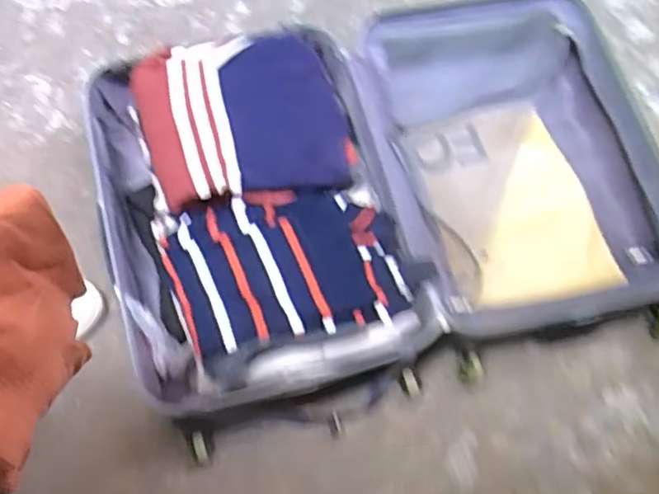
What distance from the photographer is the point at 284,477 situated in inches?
37.78

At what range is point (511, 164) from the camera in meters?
1.138

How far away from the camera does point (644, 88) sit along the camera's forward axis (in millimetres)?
1278

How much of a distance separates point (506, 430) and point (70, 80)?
1.000 meters

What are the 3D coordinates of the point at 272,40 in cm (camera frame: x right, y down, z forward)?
(-9.3, -33.7, 102.0)

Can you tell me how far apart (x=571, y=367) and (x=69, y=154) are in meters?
0.955

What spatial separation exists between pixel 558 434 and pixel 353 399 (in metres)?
0.327

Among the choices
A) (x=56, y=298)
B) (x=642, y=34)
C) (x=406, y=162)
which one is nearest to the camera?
(x=56, y=298)

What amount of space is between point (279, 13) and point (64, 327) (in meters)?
0.953

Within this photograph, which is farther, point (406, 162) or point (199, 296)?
point (406, 162)

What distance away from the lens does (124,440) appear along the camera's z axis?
3.139ft

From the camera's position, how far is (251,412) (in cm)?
98.7

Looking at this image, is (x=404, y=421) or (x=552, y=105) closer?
(x=404, y=421)

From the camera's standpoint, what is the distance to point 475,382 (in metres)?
1.021

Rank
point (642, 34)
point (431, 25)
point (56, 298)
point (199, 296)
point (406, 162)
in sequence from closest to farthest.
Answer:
point (56, 298) < point (199, 296) < point (406, 162) < point (431, 25) < point (642, 34)

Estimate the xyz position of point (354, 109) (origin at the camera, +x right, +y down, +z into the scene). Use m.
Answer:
(0.042, -0.234, 1.067)

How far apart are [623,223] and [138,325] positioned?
0.834m

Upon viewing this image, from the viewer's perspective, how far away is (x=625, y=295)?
94.8 cm

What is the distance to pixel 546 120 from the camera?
1186 mm

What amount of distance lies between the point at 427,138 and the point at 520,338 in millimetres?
379

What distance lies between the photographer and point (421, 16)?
1.158m

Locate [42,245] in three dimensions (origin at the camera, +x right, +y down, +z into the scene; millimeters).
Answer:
(-221, -1, 482)

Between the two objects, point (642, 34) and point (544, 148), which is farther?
point (642, 34)
